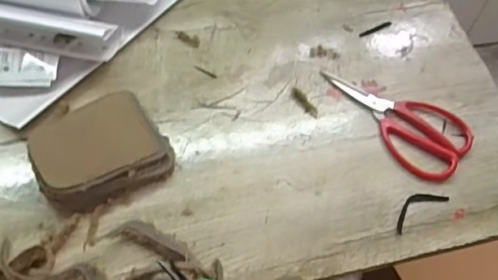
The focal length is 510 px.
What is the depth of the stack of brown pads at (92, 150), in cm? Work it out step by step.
Edges: (40, 189), (167, 137)
Real size parallel to the image plane ≈ 14.2 cm
Apparent size = √((167 − 40)² + (189 − 137)²) = 137 px
Distance from the camera = focal length × real size ÷ apparent size = 510 × 14.2 ÷ 137 = 52.9 cm
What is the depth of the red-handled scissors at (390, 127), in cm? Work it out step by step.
Edges: (320, 72), (458, 164)
Real size parallel to the image plane ≈ 19.8 cm
Apparent size = √((458 − 320)² + (164 − 72)²) = 166 px
Distance from the camera = focal length × real size ÷ apparent size = 510 × 19.8 ÷ 166 = 60.8 cm
